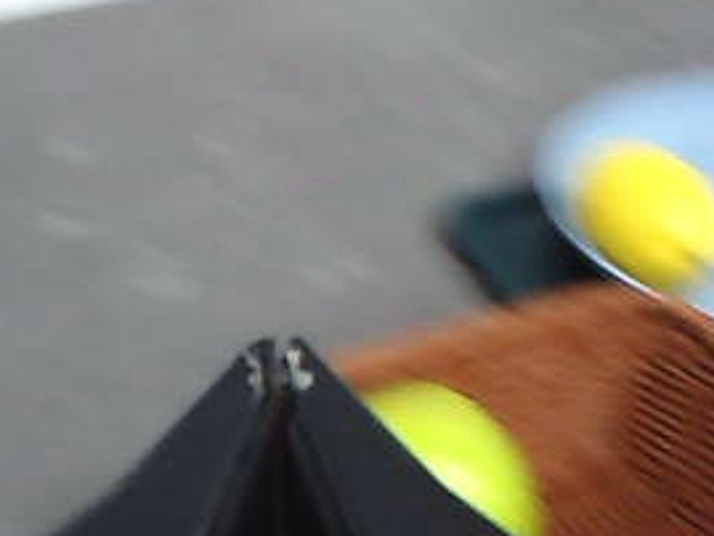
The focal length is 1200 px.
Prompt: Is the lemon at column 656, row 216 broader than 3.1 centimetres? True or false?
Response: true

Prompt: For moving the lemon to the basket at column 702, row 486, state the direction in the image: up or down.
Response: down

